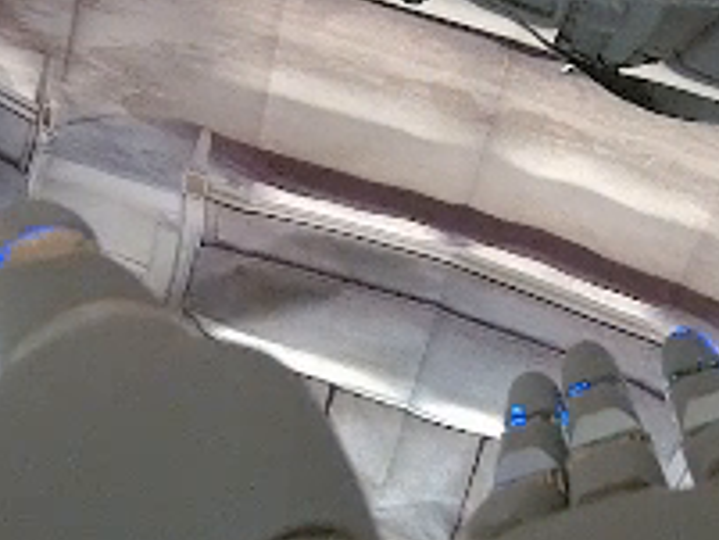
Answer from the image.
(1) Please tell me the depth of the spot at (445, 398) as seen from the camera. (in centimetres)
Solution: roughly 92.3 cm
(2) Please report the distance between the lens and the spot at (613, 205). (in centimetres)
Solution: roughly 83.1 cm
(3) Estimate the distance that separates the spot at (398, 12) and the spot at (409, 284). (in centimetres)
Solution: roughly 27.5 cm
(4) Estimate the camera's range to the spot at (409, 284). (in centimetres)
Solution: roughly 91.0 cm
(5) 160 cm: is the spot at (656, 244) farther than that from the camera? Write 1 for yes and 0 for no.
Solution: 0
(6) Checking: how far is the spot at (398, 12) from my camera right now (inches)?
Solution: roughly 31.8 in
